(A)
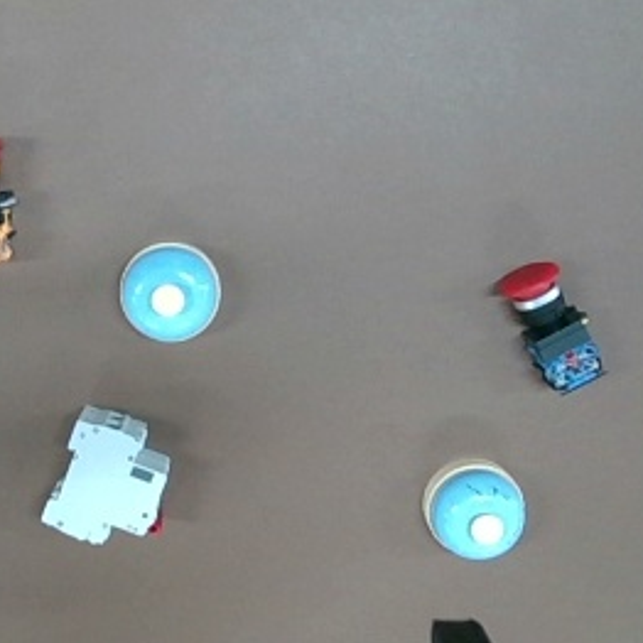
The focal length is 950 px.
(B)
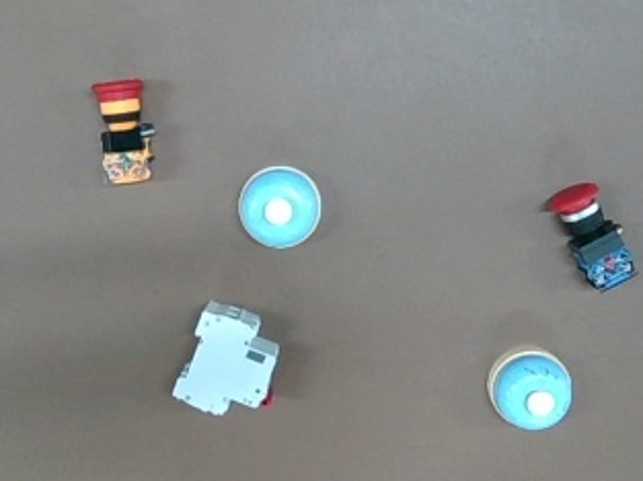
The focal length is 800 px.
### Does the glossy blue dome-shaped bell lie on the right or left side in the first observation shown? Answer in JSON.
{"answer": "left"}

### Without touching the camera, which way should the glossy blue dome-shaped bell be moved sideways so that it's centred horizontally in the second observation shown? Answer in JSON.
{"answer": "left"}

